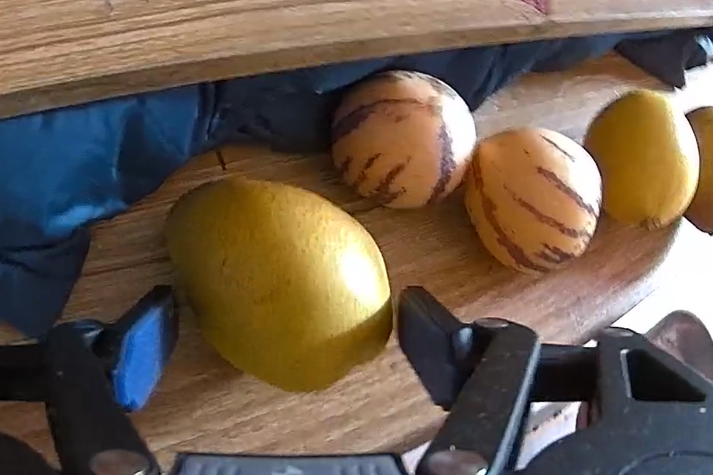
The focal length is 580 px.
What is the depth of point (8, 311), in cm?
15.2
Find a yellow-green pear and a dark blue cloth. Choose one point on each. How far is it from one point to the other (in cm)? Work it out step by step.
Yellow-green pear: at (284, 281), depth ≈ 12.4 cm
Dark blue cloth: at (36, 188), depth ≈ 14.1 cm
Gap across the image ≈ 6.8 cm
Depth gap = 14.1 - 12.4 = 1.7 cm
Total distance = √(gap across the image² + depth gap²) = √(6.8² + 1.7²) = 7.0 cm
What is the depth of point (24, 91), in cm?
12.3
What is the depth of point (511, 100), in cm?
24.7
